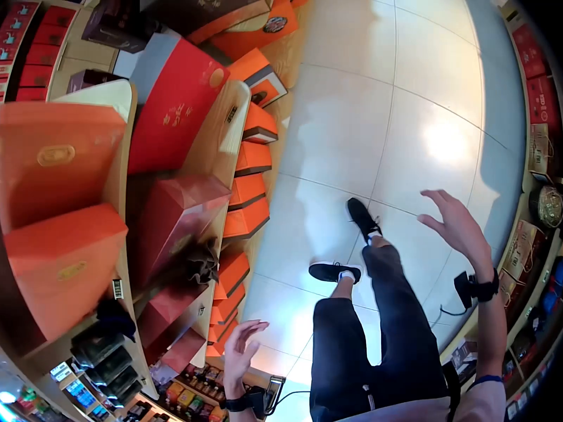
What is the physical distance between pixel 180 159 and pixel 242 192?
248 millimetres

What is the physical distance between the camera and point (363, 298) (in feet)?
3.48

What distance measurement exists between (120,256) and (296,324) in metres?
1.20

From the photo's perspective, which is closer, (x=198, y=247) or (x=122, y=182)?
(x=122, y=182)

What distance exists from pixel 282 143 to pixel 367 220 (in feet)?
1.72

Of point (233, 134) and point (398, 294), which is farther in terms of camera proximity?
point (233, 134)

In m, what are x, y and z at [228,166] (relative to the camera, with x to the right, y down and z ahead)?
(-0.157, -0.136, 0.630)

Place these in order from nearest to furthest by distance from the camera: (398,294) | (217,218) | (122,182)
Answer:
(122,182)
(398,294)
(217,218)

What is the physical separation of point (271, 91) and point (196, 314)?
3.229 feet

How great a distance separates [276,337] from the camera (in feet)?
4.22

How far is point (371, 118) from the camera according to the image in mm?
881

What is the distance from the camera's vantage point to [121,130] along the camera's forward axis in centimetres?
26.6

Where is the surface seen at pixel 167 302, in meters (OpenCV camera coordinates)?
(-0.343, 0.285, 0.555)

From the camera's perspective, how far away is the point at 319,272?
3.542 feet

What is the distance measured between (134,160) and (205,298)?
0.58 m

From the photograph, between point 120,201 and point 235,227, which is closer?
point 120,201

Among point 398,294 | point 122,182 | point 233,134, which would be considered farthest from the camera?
point 233,134

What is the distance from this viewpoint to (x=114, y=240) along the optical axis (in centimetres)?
28.9

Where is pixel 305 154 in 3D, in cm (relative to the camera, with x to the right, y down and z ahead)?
(11.7, -26.5, 99.6)

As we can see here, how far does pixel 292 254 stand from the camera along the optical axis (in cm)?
112.9

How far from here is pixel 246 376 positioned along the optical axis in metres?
1.48

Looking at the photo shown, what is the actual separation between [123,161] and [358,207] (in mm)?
917

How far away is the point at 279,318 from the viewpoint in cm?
124.0
